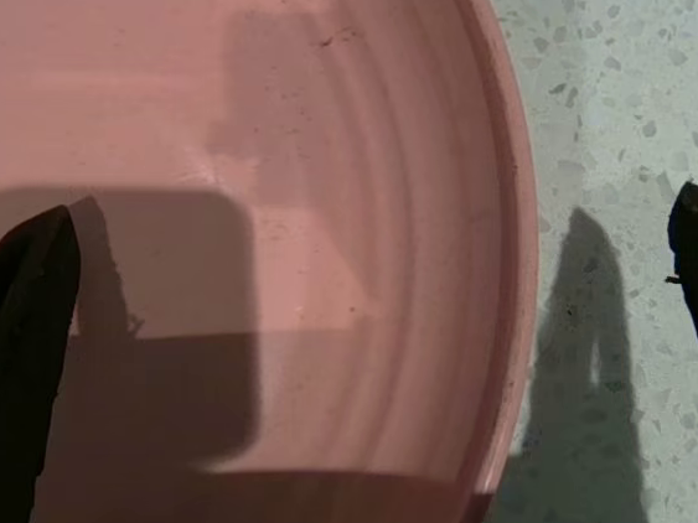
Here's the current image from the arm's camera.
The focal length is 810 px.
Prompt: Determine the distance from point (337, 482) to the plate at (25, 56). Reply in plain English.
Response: As the crow flies, point (337, 482) to the plate at (25, 56) is 8.7 cm.

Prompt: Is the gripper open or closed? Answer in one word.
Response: Open

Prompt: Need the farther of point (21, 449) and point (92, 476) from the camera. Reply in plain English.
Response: Comparing point (92, 476) and point (21, 449), the more distant object is point (92, 476).

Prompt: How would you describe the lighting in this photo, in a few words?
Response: Dim, with several shadows

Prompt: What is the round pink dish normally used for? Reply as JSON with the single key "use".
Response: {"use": "holding or serving food"}

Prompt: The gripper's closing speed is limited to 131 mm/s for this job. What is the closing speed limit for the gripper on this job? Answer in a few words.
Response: 131 mm/s

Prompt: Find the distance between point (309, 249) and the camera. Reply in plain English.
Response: The distance between the lens and point (309, 249) is 13.6 cm.

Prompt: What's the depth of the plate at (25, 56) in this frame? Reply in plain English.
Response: From where the picture was taken, the plate at (25, 56) is about 13.3 cm away.

